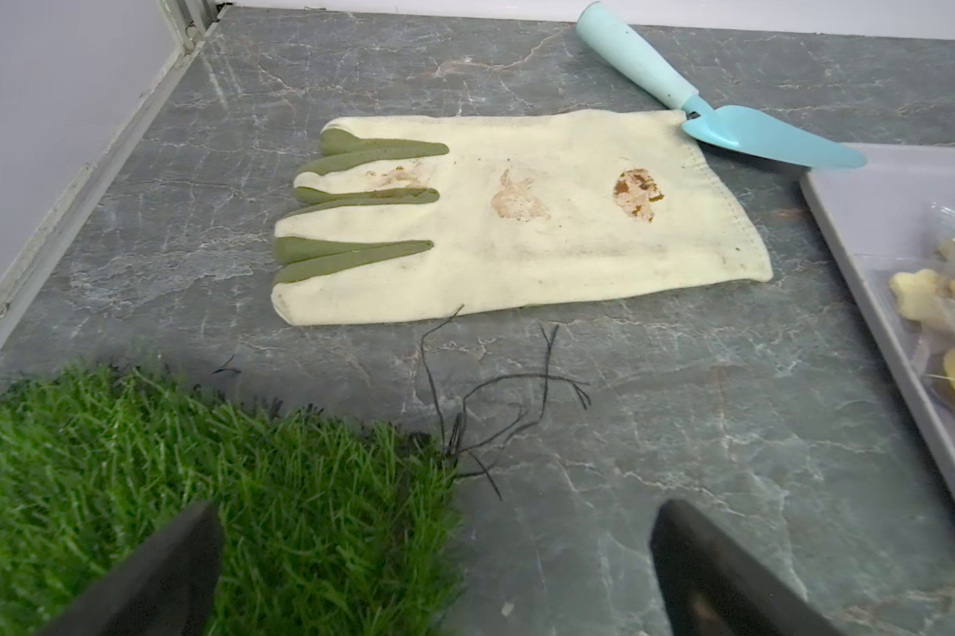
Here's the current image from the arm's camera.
1. how do i move the hand so it points straight at the light blue trowel, left/right and up/down
A) 8.2 in left, then 1.6 in up
B) 8.2 in right, then 1.6 in up
C) 8.2 in right, then 1.6 in down
D) 8.2 in left, then 1.6 in down
B
2. how much to nudge the hand left or right for the cream glove
A) 1.8 in right
B) 1.8 in left
A
3. How far does the arm still need to advance before the fingertips are even with the light blue trowel?
A) 2.6 in
B) 4.9 in
C) 9.2 in
D) 17.4 in
C
4. how far forward must the claw go to be level with the cream glove
A) 11.5 in
B) 6.9 in
B
